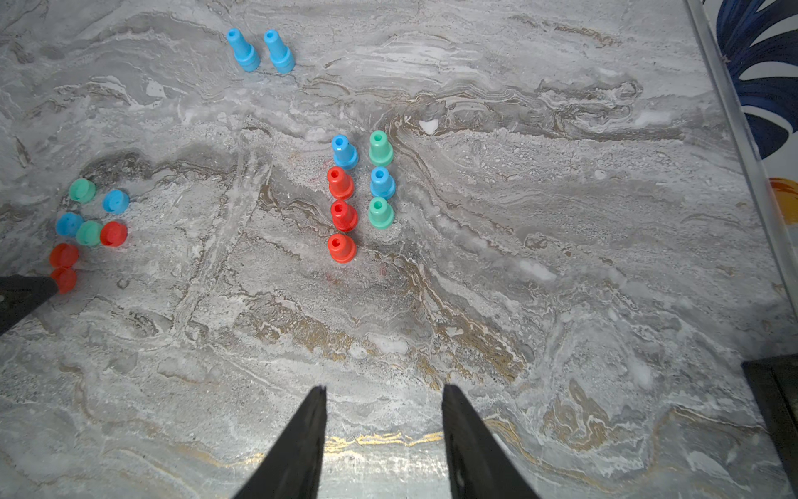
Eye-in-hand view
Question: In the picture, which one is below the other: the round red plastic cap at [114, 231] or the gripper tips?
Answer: the gripper tips

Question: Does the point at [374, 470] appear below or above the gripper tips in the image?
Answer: below

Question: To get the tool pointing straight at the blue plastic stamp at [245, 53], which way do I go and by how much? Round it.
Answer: 17 cm to the left, then 13 cm up

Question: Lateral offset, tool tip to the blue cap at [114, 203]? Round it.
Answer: 31 cm to the left

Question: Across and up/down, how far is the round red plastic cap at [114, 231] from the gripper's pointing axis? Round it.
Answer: 31 cm to the left, then 4 cm down

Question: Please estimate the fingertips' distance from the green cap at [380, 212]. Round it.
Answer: 18 cm

